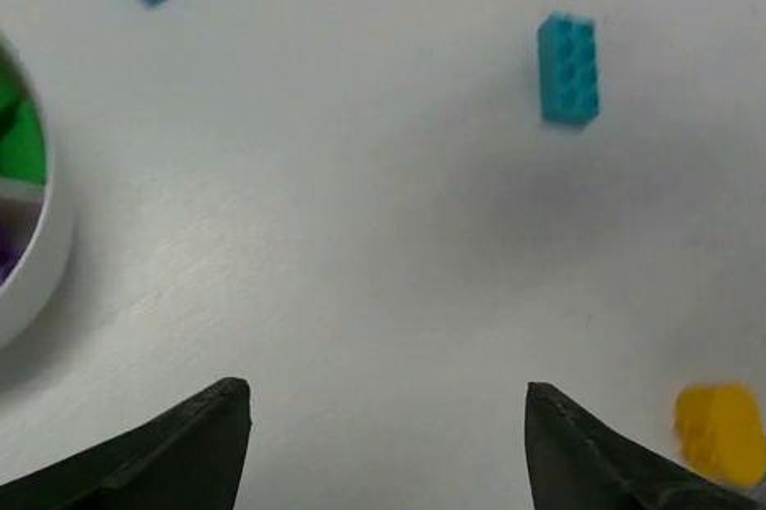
How far away along the pointing direction is the orange lego from the gripper fingertips? No need to be exact. Approximately 12 cm.
How big is the sideways gap from the hand to the orange lego, and which way? No need to be exact. 20 cm right.
